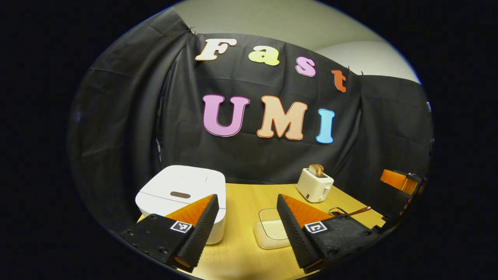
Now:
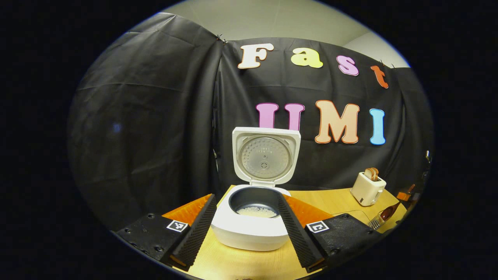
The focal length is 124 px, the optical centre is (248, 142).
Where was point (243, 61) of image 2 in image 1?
[202, 53]
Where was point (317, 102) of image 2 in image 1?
[263, 97]
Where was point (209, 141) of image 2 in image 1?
[152, 129]
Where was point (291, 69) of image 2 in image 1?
[245, 64]
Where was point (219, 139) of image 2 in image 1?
[162, 128]
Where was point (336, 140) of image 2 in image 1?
[279, 135]
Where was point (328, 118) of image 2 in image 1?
[272, 113]
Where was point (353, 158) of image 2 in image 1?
[297, 154]
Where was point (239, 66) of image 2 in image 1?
[196, 57]
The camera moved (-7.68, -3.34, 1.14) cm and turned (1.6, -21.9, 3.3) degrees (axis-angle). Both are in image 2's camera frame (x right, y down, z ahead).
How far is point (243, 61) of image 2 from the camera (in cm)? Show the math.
Match in image 1: (202, 53)
Lens distortion: too large to triangulate
Estimated depth ≈ 72.7 cm
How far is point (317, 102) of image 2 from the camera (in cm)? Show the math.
Match in image 1: (263, 97)
Lens distortion: too large to triangulate
Estimated depth ≈ 62.2 cm
